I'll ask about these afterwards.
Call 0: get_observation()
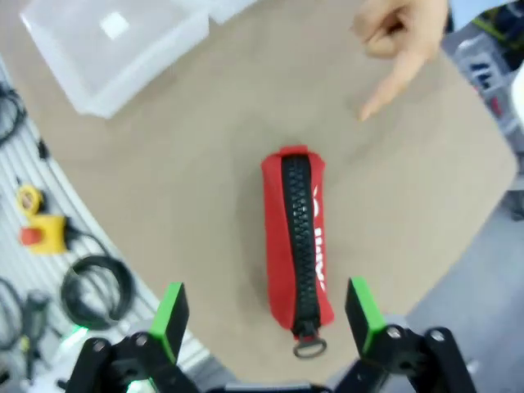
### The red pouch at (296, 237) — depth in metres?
around 0.281 m

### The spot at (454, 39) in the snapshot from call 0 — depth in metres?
around 1.325 m

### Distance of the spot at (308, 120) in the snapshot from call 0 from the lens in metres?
around 0.385 m

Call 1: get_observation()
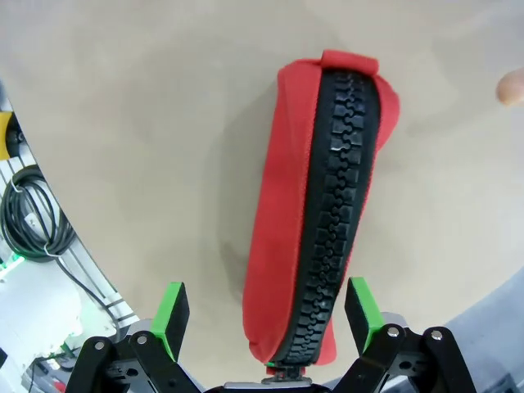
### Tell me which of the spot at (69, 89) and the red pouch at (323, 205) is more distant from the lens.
the spot at (69, 89)

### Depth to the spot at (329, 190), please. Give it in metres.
around 0.126 m

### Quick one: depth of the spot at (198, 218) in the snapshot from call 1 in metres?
around 0.238 m

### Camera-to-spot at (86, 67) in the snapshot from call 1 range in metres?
around 0.200 m

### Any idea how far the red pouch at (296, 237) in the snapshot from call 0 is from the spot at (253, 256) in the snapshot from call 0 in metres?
around 0.117 m

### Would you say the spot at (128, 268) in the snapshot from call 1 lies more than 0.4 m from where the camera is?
no

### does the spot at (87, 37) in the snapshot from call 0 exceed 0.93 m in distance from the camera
no

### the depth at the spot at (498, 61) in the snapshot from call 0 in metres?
around 1.232 m

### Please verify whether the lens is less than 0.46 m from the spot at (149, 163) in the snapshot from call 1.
yes

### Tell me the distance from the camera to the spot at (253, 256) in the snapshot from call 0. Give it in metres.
around 0.383 m

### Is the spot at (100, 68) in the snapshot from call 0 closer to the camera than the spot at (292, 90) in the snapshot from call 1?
no

